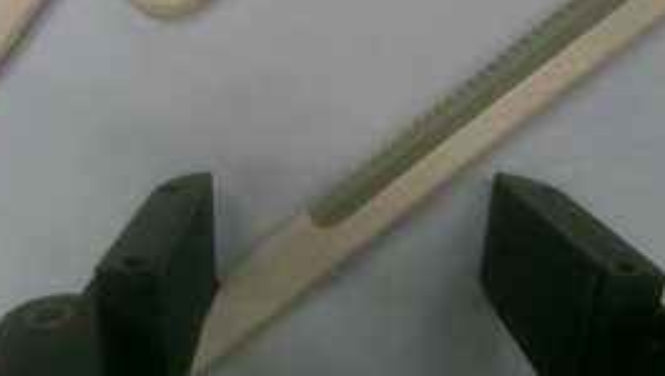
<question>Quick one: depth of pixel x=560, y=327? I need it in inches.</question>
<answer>roughly 3 inches</answer>
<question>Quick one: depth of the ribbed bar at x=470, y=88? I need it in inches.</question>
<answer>roughly 4 inches</answer>
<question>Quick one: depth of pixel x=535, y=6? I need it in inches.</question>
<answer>roughly 4 inches</answer>
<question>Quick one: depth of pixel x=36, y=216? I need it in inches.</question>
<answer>roughly 4 inches</answer>
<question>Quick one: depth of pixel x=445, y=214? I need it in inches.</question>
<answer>roughly 4 inches</answer>
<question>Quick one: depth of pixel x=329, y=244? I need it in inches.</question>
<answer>roughly 4 inches</answer>
